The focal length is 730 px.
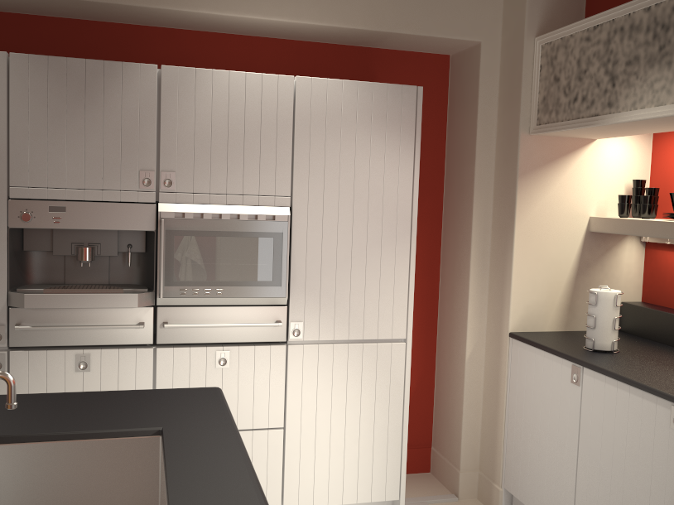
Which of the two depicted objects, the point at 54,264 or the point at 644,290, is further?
the point at 644,290

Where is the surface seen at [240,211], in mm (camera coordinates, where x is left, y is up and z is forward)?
(453, 192, 3461)

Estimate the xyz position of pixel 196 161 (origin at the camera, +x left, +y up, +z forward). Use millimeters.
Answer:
(649, 423, 3411)

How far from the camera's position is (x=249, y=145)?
3.47 metres

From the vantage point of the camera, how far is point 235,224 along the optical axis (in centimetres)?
346

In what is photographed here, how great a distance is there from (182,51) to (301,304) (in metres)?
1.59

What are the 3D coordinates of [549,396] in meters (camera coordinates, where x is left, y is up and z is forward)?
(-1.03, -0.70, 3.55)

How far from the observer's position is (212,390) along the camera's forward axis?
8.25 feet

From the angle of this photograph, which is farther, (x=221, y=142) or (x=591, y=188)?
(x=591, y=188)

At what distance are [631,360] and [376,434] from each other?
1298mm

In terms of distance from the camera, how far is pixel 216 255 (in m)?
3.45

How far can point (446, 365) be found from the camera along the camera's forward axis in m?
4.45

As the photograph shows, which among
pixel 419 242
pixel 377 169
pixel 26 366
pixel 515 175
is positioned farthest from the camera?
pixel 419 242

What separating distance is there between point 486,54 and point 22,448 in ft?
10.2

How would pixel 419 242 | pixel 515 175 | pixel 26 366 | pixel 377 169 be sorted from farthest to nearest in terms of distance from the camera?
pixel 419 242
pixel 515 175
pixel 377 169
pixel 26 366

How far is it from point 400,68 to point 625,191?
1483 mm

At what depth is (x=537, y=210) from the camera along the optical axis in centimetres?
393

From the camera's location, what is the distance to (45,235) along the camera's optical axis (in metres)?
3.42

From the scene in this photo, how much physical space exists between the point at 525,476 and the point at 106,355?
217 cm

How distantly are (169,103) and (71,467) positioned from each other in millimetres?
1829

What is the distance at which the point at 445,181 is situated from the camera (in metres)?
4.51

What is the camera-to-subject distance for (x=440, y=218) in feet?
14.9
